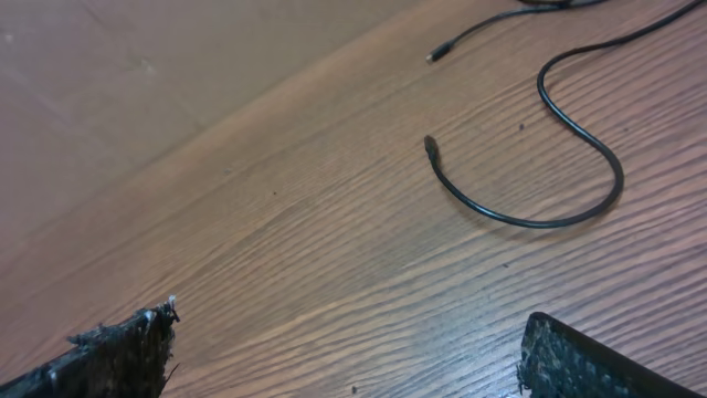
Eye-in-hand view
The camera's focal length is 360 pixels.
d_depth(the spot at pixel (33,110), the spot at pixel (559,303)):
11in
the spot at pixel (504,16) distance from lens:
16in
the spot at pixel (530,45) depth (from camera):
14in
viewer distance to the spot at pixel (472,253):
10in
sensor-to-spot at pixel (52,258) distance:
21in
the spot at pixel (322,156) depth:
16in
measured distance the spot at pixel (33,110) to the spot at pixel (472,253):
24in
